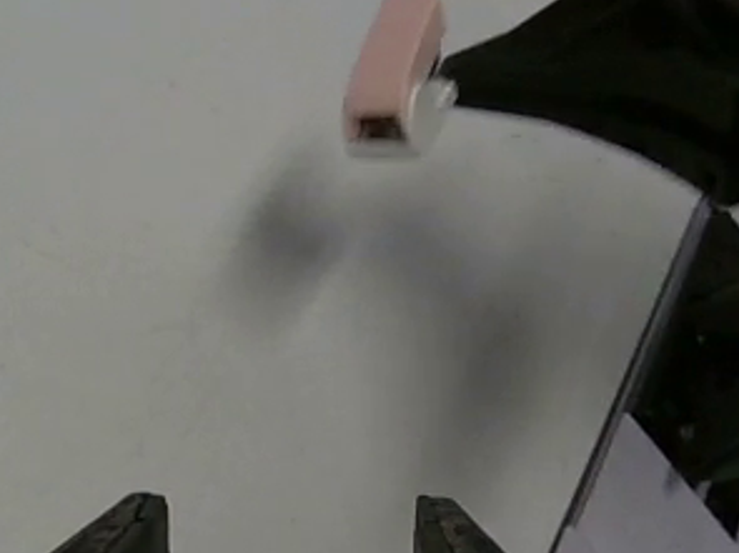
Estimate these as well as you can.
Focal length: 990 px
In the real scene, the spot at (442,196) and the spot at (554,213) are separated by 9.1 centimetres, point to point.
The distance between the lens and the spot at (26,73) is 41.3 centimetres.
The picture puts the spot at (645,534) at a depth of 56.0 centimetres.
